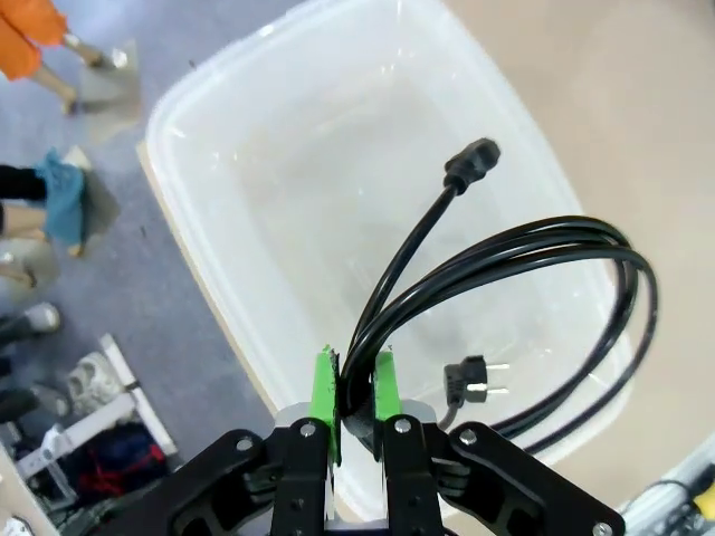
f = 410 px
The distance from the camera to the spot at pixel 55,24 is 87.5 centimeters.
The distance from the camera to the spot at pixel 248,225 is 32.0 centimeters.
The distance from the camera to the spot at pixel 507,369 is 32.8 centimeters.
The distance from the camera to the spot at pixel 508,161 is 24.1 centimeters.
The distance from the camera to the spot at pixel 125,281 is 131.8 centimeters.
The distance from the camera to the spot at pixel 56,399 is 131.9 centimeters.
